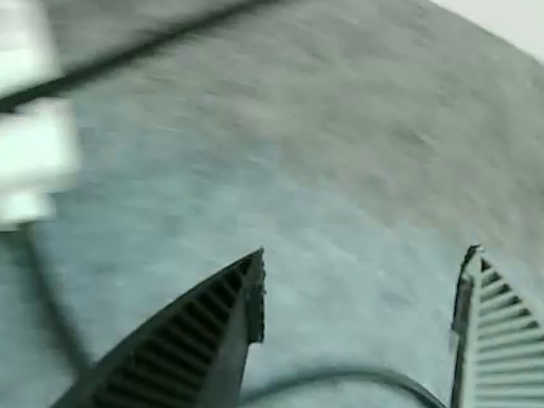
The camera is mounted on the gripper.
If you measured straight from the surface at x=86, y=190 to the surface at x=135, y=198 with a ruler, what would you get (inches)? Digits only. 0.5
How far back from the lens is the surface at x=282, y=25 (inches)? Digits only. 8.0
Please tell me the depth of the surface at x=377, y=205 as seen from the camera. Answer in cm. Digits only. 19.6
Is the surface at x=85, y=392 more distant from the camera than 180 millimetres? no
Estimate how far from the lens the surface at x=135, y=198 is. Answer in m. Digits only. 0.163
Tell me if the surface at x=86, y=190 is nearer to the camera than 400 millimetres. yes
